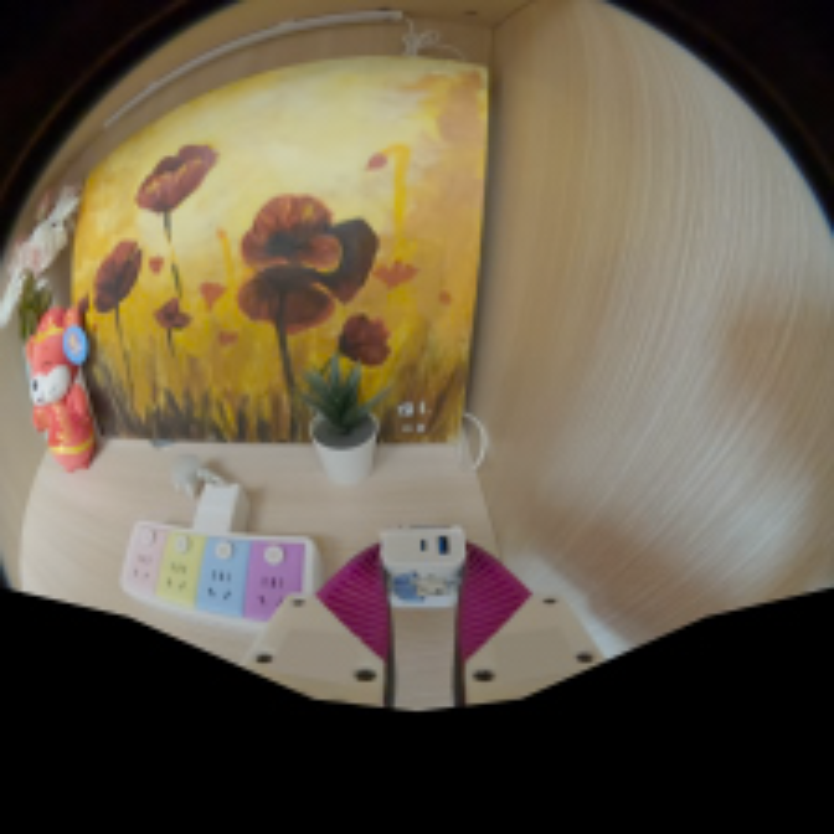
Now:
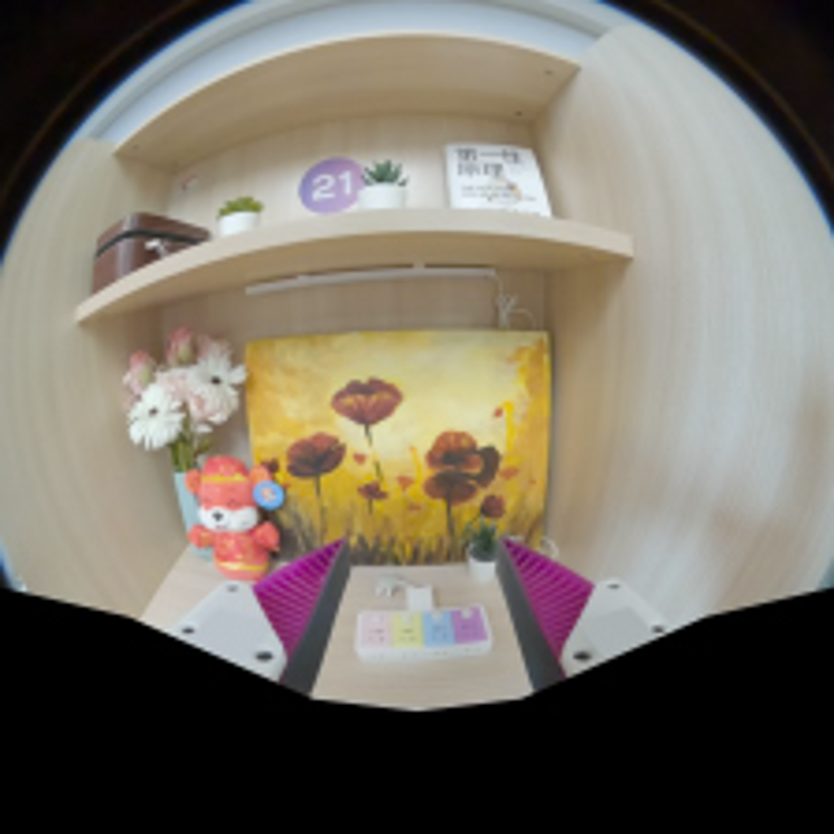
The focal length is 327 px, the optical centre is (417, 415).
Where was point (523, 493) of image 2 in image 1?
[425, 318]
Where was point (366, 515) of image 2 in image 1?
[168, 356]
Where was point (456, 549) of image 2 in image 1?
[303, 417]
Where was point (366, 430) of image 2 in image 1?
[165, 219]
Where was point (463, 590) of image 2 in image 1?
[305, 498]
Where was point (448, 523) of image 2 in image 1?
[284, 367]
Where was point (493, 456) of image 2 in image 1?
[363, 238]
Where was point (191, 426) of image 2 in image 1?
[34, 286]
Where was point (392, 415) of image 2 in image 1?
[199, 187]
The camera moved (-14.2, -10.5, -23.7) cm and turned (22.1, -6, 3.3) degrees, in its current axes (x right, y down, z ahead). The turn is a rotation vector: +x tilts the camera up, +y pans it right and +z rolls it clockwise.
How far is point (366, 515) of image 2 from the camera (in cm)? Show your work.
Match in image 1: (168, 356)
Lens distortion: too large to triangulate
Depth ~ 51.7 cm
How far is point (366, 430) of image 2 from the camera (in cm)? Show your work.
Match in image 1: (165, 219)
Lens distortion: too large to triangulate
Depth ~ 49.9 cm
